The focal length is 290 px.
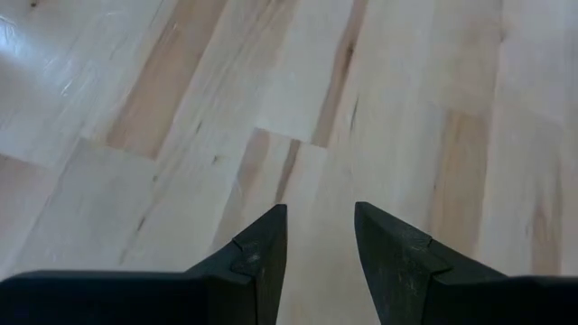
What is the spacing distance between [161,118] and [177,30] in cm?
5.9

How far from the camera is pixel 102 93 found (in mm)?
164

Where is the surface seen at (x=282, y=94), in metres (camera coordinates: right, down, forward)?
(-0.005, -0.041, 0.171)

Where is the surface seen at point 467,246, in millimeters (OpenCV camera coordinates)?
(93, 43, 153)

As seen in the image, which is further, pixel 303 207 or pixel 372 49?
pixel 372 49

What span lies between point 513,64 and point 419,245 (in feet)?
0.596

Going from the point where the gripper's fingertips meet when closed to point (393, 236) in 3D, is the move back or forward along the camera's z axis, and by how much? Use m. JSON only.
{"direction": "back", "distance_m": 0.035}

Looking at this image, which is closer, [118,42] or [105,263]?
[105,263]

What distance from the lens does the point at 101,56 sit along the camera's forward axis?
17.1cm

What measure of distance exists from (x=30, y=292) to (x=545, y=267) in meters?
0.207

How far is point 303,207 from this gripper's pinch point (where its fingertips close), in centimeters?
4.5

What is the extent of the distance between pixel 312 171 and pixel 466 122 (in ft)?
0.321

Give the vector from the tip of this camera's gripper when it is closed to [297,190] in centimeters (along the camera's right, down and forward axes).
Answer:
(-0.7, -0.5, 4.7)

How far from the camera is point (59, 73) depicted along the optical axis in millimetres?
166

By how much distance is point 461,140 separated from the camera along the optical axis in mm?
169

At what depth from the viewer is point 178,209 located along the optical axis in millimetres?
150

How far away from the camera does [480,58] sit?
0.186m

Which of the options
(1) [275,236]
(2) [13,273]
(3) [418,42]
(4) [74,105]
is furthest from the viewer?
(3) [418,42]

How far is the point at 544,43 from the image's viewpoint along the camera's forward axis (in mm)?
191

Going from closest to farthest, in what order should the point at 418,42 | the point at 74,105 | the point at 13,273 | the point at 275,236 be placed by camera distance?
the point at 275,236
the point at 13,273
the point at 74,105
the point at 418,42

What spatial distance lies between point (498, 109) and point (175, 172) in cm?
19.3

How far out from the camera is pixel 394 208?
0.513 feet

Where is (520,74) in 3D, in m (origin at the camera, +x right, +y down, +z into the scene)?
(0.146, -0.057, 0.184)

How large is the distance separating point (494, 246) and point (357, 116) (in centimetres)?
10.1

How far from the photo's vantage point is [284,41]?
181mm

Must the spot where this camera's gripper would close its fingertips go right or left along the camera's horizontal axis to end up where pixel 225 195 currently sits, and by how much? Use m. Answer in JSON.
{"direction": "left", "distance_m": 0.044}

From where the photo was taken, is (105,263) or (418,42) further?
(418,42)
